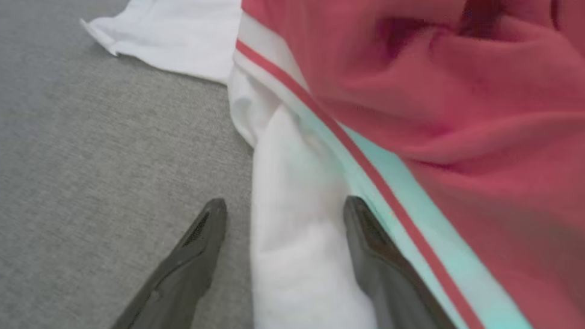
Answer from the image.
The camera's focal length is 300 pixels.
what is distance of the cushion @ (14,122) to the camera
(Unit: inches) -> 5.5 in.
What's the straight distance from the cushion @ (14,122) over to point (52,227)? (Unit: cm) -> 7.0 cm.
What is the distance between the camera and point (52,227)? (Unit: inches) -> 4.3 in.
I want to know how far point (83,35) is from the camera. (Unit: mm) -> 178 mm.
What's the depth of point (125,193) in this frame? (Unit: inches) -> 4.6 in.
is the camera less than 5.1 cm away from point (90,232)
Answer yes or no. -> No.
